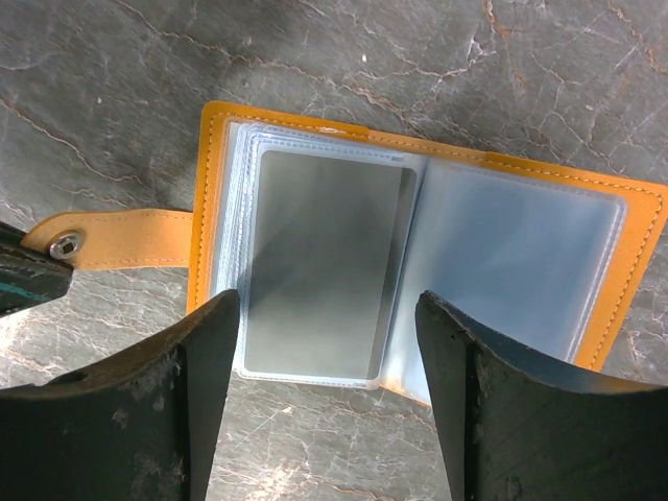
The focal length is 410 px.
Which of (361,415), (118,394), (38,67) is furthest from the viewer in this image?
(361,415)

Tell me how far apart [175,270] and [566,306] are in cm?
14.8

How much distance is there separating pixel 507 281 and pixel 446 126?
0.199 feet

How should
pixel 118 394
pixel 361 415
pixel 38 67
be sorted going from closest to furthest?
pixel 118 394
pixel 38 67
pixel 361 415

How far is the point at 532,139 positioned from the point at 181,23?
132mm

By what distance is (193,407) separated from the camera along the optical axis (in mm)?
99

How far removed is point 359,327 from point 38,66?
143 millimetres

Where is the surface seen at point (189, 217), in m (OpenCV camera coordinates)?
(-0.053, -0.013, 0.152)

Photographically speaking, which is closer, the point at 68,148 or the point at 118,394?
the point at 118,394

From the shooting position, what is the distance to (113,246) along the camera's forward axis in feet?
0.443

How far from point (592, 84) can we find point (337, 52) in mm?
95

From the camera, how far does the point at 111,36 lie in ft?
0.437

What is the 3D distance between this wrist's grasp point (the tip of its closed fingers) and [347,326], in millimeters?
16

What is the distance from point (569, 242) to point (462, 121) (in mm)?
58

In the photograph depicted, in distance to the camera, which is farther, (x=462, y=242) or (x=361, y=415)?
(x=361, y=415)

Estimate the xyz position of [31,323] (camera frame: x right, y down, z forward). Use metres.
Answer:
(-0.121, 0.029, 0.163)

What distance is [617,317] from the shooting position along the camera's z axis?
0.175 m

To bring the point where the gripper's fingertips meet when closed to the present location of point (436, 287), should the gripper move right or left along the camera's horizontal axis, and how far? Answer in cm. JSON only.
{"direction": "right", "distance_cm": 4.1}

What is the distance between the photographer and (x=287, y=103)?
0.472 feet

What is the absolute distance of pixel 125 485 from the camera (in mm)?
71

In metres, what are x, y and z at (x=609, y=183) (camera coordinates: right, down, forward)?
(0.109, -0.027, 0.159)

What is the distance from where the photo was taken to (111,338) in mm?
167

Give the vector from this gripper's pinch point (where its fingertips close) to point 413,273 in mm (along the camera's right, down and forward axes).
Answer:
(33, -9, 4)

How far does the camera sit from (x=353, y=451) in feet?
0.640

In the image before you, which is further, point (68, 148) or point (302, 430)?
point (302, 430)

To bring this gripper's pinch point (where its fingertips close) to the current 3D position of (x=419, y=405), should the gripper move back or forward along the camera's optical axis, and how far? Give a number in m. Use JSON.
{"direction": "forward", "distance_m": 0.040}

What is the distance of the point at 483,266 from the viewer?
0.147 meters
